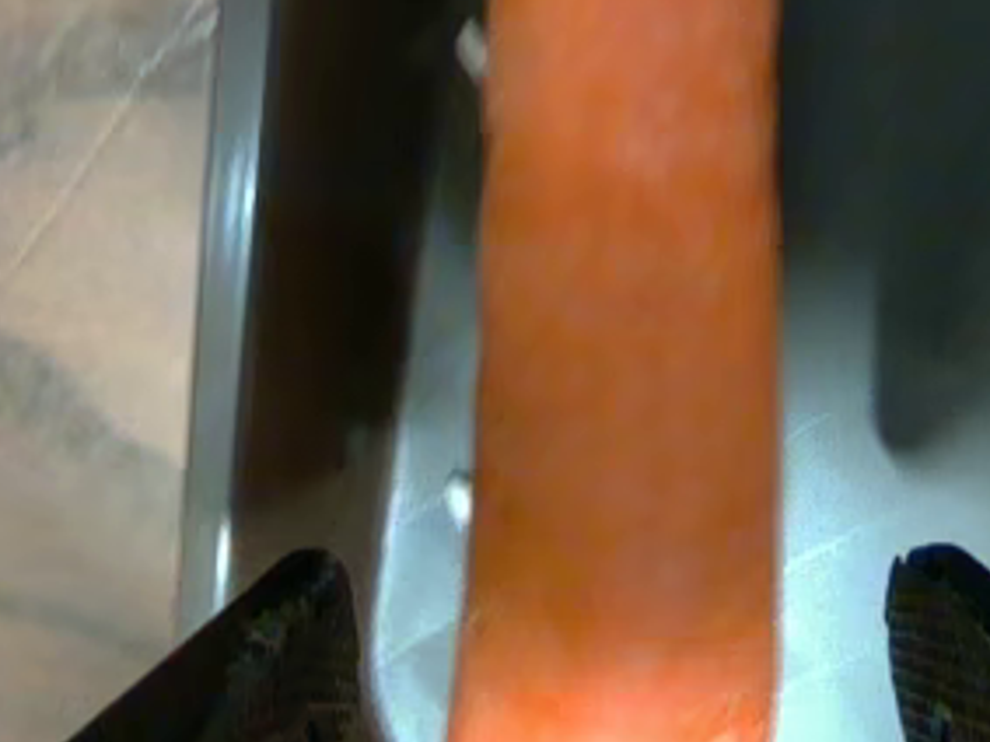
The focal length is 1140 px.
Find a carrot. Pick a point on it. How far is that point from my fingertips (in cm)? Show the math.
Where the fingertips would meet: at (613, 607), depth ≈ 9.5 cm
Carrot: at (624, 169), depth ≈ 7.8 cm
Ahead = object depth − fingertip depth = 7.8 − 9.5 = -1.7 cm
Right of the fingertips ≈ 0.1 cm
Down from the fingertips ≈ -3.6 cm
Straight-line distance = √(ahead² + right² + down²) = √((-1.7)² + 0.1² + (-3.6)²) = 4.0 cm
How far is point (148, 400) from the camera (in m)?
0.114
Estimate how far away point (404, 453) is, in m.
0.111
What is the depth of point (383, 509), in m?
0.113
